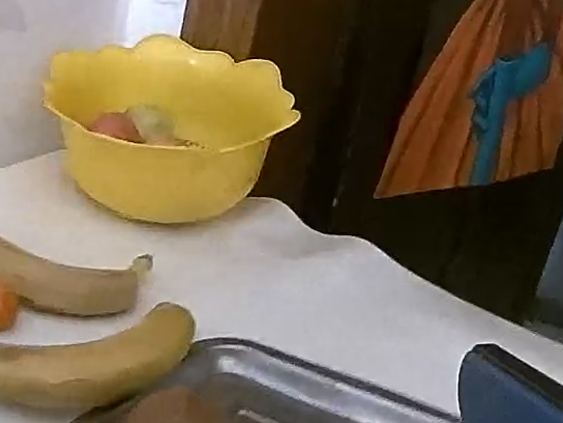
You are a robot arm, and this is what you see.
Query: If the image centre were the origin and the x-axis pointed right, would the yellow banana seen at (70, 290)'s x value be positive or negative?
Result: negative
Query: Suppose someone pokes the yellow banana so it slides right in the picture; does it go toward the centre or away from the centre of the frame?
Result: toward the centre
